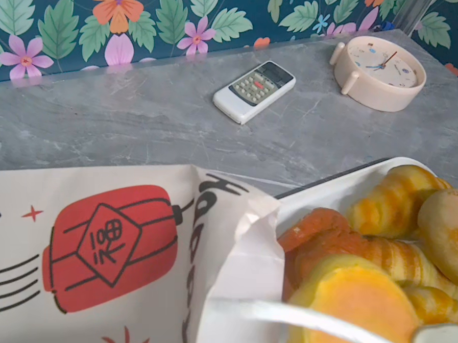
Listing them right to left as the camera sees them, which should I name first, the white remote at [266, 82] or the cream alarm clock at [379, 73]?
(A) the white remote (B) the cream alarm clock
(B) the cream alarm clock

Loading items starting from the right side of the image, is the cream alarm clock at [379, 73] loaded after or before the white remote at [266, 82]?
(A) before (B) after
(A) before

